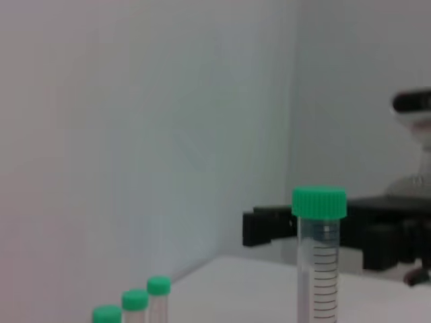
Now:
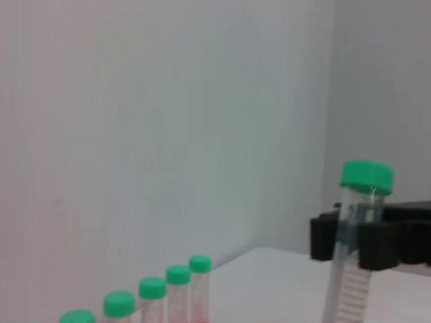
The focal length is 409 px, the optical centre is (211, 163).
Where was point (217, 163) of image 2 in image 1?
[176, 173]
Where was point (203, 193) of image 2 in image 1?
[163, 204]
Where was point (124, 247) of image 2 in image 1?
[79, 266]
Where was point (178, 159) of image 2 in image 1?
[136, 171]
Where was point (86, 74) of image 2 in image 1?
[34, 85]
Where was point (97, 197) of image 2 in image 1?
[48, 215]
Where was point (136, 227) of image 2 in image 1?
[92, 244]
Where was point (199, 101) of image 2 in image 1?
[157, 111]
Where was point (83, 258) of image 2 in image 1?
[34, 280]
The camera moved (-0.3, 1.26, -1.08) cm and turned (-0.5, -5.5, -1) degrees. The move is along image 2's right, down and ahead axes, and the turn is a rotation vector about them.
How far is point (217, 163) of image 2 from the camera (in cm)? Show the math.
Same point in image 1: (176, 173)
Lens distortion: small
With the camera's turn undone = (176, 173) rotated by (0.5, 5.5, 1) degrees = (215, 169)
Disparity in y = 169 − 163 = 6 px, too small to triangulate
Depth ≈ 80.9 cm
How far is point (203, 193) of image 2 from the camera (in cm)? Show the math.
Same point in image 1: (163, 204)
Lens distortion: small
With the camera's turn undone = (163, 204) rotated by (0.5, 5.5, 1) degrees = (202, 200)
Disparity in y = 200 − 193 = 7 px, too small to triangulate
Depth ≈ 77.9 cm
